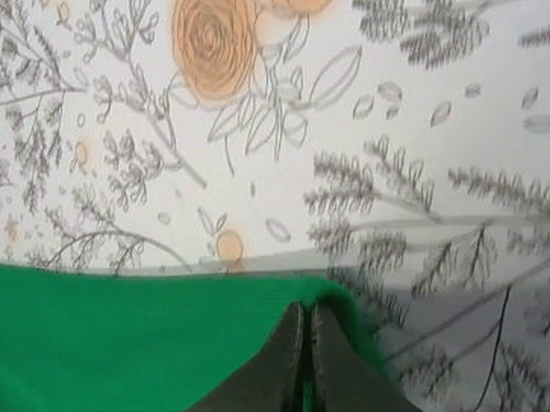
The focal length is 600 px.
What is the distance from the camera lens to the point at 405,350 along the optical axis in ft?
0.485

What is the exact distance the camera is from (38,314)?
305mm

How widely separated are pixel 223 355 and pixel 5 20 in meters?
0.186

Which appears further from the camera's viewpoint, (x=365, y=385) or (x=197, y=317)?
(x=197, y=317)

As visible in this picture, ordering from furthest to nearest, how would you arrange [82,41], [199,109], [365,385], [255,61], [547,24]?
[82,41], [199,109], [255,61], [547,24], [365,385]

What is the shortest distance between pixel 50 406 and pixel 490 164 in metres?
0.272

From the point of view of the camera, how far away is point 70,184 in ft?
0.856

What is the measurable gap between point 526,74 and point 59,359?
0.257m

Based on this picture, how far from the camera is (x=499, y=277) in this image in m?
0.126

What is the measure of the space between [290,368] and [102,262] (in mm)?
171

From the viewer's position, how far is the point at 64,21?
0.790 feet

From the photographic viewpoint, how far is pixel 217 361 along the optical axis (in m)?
0.204

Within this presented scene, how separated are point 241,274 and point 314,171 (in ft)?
0.156

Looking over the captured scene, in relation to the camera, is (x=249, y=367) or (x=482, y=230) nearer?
(x=249, y=367)

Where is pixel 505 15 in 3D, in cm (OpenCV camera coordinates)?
(4.6, -3.8, 11.7)

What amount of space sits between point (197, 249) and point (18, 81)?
0.137 metres

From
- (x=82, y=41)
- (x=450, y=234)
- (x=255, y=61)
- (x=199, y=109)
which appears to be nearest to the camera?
(x=450, y=234)

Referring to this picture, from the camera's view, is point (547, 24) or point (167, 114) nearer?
point (547, 24)

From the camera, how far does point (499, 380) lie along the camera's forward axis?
130 millimetres

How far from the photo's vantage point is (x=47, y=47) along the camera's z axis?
255 millimetres

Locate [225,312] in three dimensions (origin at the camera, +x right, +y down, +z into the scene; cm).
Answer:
(-1.6, 3.5, 19.6)

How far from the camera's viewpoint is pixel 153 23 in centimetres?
19.9

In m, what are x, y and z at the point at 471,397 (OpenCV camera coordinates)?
(0.047, 0.045, 0.136)
